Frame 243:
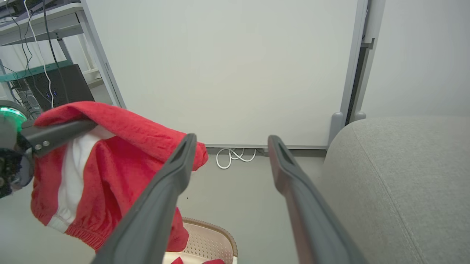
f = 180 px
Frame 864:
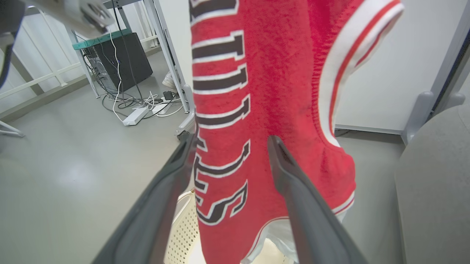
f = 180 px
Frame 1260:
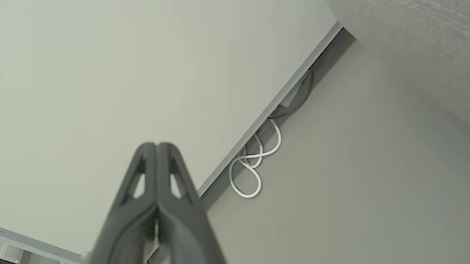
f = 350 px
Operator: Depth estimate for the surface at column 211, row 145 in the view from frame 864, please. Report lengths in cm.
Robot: approx. 9.3 centimeters
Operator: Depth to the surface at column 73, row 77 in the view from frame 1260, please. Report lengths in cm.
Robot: approx. 67.6 centimeters
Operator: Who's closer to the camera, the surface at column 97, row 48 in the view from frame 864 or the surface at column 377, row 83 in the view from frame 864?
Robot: the surface at column 377, row 83 in the view from frame 864
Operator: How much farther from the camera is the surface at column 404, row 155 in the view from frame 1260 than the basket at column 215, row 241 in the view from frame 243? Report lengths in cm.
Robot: 17.4 centimeters
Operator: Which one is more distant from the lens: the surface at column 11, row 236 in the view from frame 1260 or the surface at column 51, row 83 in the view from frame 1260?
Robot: the surface at column 11, row 236 in the view from frame 1260
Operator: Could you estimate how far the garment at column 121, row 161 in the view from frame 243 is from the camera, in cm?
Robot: approx. 18.3 centimeters
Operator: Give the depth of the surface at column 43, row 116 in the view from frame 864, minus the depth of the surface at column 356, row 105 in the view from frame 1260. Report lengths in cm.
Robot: 90.5 centimeters
